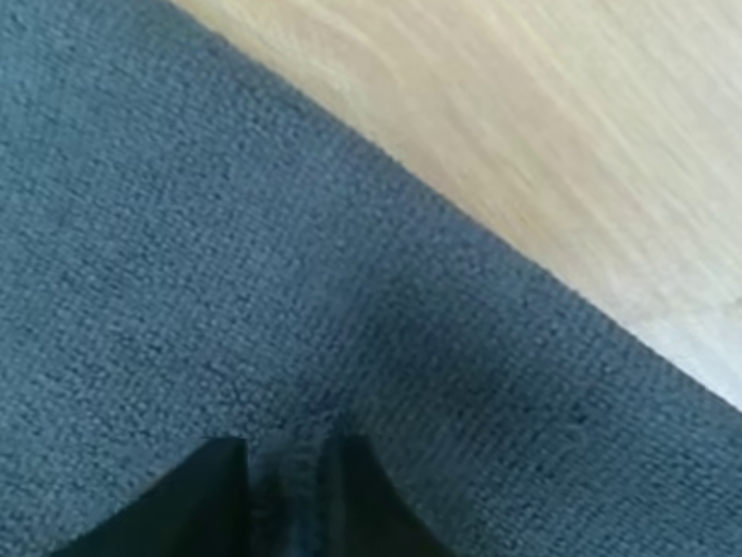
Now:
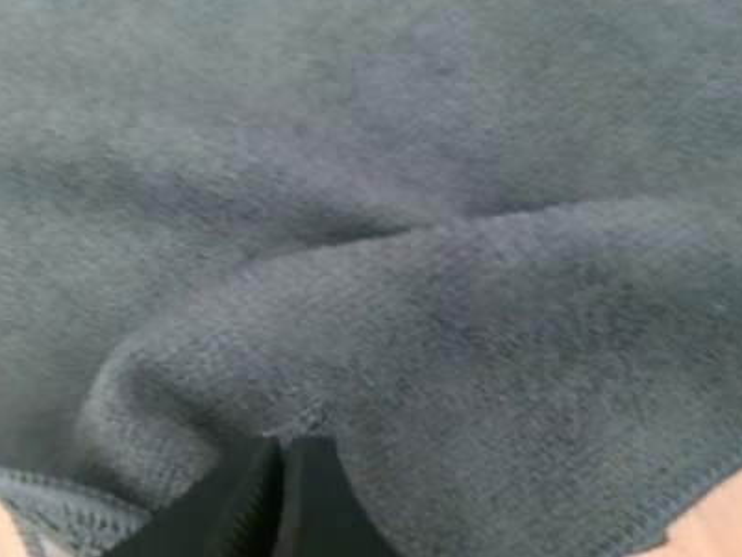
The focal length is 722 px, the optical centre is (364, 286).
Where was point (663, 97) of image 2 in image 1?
out of view
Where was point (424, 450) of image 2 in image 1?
out of view
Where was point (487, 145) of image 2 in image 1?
out of view
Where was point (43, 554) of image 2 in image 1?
out of view
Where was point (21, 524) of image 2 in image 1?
out of view
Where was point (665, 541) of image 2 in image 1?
out of view
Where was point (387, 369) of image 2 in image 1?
out of view
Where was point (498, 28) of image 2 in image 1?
out of view
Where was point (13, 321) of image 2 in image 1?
out of view
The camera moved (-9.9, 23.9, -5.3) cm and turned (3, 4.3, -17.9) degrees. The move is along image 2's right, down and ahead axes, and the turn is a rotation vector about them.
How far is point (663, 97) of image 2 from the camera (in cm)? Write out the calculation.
Same point in image 1: out of view, so can't triangulate
Depth ≈ 18.4 cm
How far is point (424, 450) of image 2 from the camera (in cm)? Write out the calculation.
Same point in image 1: out of view, so can't triangulate
Depth ≈ 16.9 cm
